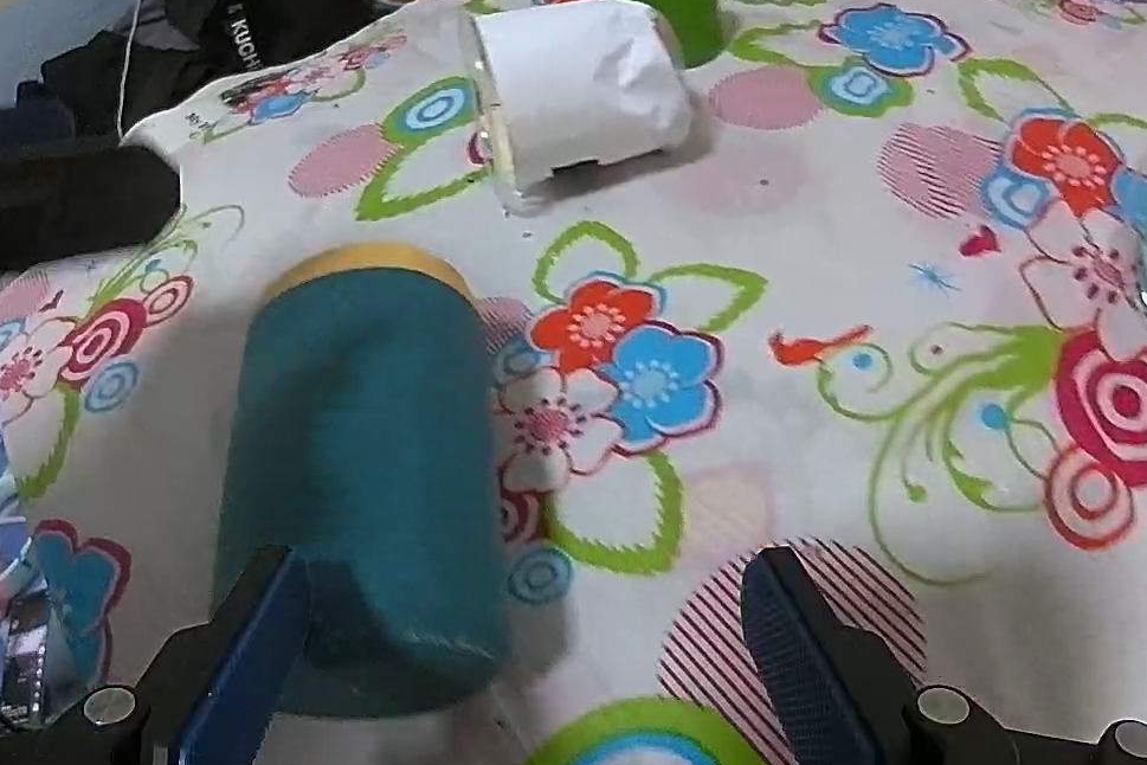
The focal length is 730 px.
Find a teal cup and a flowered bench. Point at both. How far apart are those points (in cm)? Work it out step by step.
Teal cup: pixel (360, 483), depth ≈ 14.1 cm
Flowered bench: pixel (946, 507), depth ≈ 15.8 cm
Offset in the image plane ≈ 13.8 cm
Depth offset = 15.8 - 14.1 = 1.7 cm
Straight-line distance = √(offset in the image plane² + depth offset²) = √(13.8² + 1.7²) = 13.9 cm
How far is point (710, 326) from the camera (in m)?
0.214
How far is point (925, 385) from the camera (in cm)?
18.2
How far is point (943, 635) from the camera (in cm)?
13.8
